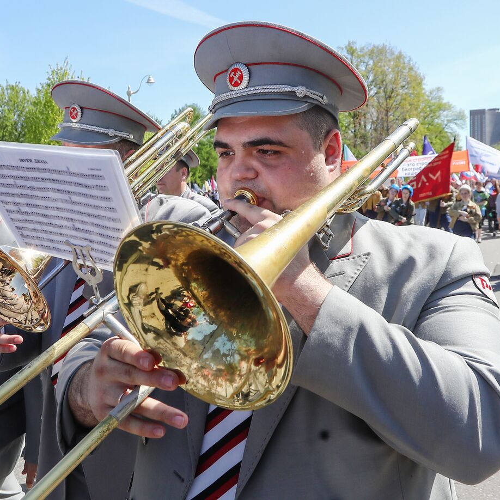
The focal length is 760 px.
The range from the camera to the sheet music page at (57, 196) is 992 millimeters.
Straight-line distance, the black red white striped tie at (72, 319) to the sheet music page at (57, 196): 482 millimeters.
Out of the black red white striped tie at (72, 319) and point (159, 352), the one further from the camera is the black red white striped tie at (72, 319).
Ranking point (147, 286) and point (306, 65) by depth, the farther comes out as point (306, 65).
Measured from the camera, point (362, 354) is 880 millimeters away.
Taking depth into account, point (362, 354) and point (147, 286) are 264 millimeters apart.
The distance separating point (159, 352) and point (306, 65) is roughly 464 millimeters.
